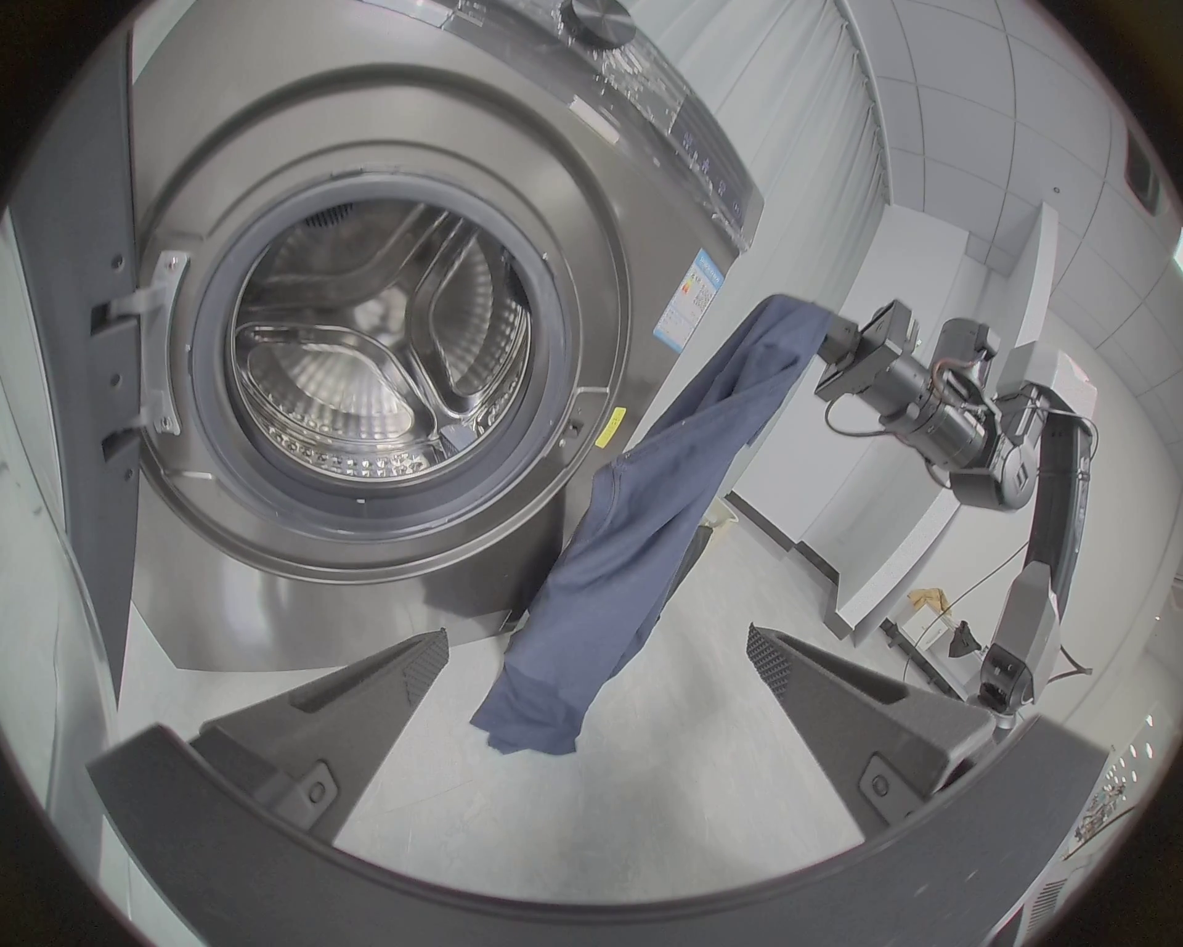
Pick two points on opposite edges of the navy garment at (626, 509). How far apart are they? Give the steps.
Physical size ~ 10.2 cm
Opposite edges: (592, 489), (688, 545)
Size in the image = sqrt((688 - 592)**2 + (545 - 489)**2) = 111 px
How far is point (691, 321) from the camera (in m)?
0.356
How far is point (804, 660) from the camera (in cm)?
6.5
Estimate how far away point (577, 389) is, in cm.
33.7
